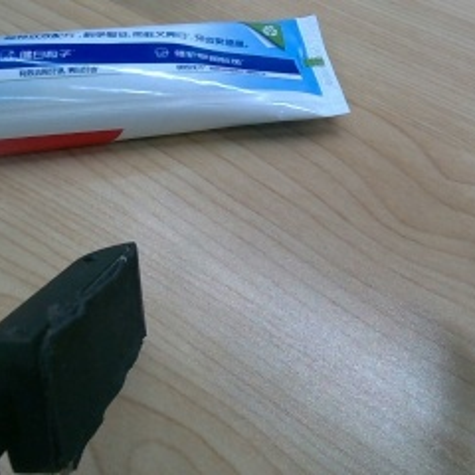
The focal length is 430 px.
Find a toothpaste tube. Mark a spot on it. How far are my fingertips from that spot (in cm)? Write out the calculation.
Where the fingertips would meet: at (322, 262), depth ~ 11.2 cm
Toothpaste tube: at (97, 84), depth ~ 13.8 cm
Forward = object depth - fingertip depth = 13.8 - 11.2 = 2.6 cm
Right of the fingertips ~ -7.0 cm
Down from the fingertips ~ -5.6 cm
Total distance = sqrt(forward**2 + right**2 + down**2) = sqrt(2.6**2 + (-7.0)**2 + (-5.6)**2) = 9.3 cm
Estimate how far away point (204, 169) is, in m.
0.150
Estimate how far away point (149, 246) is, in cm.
13.5
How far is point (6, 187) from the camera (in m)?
0.149
